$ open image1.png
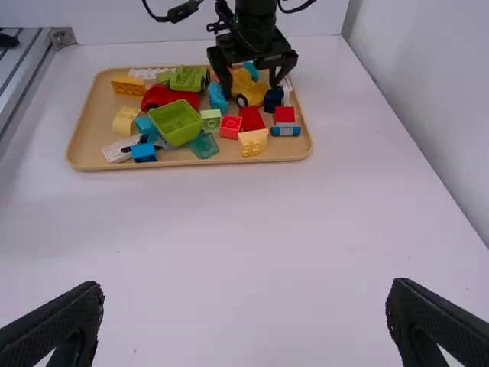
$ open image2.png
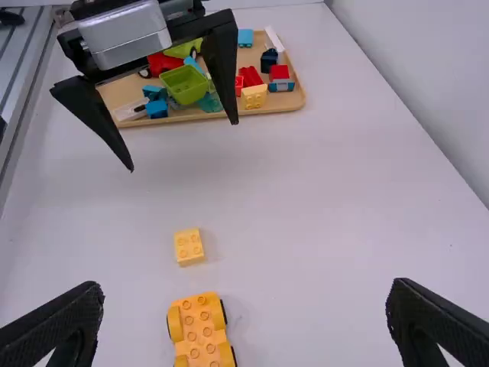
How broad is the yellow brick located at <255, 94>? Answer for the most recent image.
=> 4.6 centimetres
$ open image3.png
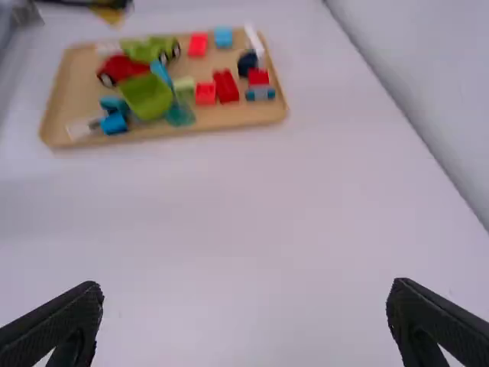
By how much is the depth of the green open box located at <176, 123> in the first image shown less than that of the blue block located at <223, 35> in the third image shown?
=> 9.6 centimetres
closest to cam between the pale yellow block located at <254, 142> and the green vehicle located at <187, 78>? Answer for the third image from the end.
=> the pale yellow block
